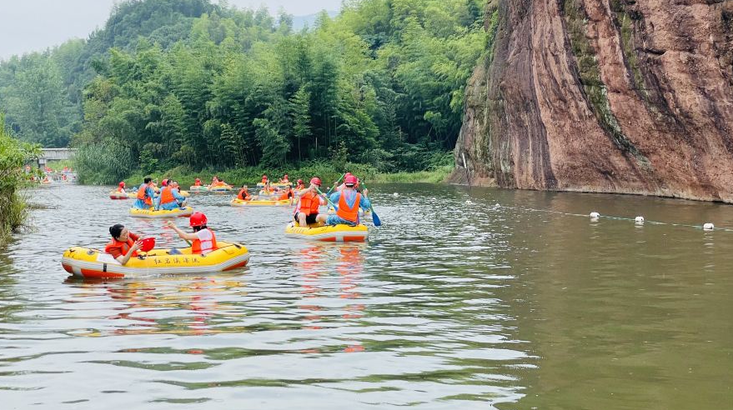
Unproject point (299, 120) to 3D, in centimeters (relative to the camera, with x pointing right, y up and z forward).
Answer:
(-420, 533, 5591)

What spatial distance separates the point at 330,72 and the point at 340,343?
1917 inches

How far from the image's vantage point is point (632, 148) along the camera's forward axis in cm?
3095

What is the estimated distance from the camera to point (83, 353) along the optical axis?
855cm

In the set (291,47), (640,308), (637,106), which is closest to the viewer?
(640,308)

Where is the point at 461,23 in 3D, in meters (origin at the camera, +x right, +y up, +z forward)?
(7.96, 15.18, 74.26)

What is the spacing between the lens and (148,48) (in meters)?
76.0

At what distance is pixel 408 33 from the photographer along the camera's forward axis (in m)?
72.9

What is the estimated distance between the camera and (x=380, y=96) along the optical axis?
64.2 metres

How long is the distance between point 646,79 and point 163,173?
3948 cm

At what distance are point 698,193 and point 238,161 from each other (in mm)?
35630

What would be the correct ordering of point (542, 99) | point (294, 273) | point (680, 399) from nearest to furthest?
point (680, 399) < point (294, 273) < point (542, 99)

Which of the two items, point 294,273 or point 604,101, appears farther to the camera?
point 604,101

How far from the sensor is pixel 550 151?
36.5 m

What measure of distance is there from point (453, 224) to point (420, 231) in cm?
182

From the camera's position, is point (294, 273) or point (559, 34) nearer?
point (294, 273)

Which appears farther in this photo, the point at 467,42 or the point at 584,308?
the point at 467,42

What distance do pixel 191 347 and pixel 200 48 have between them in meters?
61.6

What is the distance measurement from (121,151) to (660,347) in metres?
59.0

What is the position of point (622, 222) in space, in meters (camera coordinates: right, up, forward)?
(6.32, -0.44, 21.89)

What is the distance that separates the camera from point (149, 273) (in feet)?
46.4

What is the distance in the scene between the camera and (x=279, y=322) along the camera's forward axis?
10014 mm

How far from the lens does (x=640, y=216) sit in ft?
74.5
